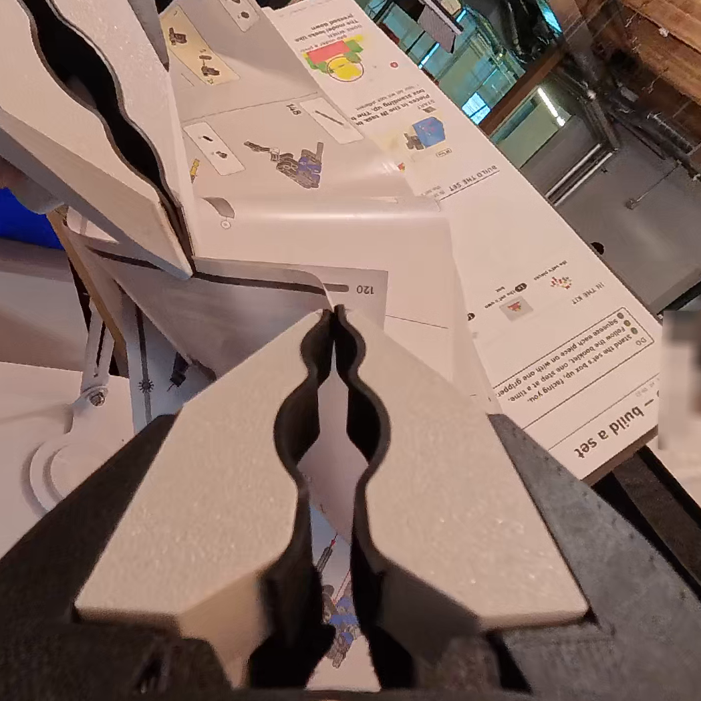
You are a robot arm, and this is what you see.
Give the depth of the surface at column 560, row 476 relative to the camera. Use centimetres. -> Somewhere near 8 cm.
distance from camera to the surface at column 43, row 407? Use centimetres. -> Roughly 43 cm.
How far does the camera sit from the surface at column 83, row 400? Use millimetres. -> Approximately 454 mm.
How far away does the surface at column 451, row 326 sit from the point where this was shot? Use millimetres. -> I'd say 311 mm.
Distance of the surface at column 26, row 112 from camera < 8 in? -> Yes.
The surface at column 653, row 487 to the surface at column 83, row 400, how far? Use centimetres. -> About 84 cm.
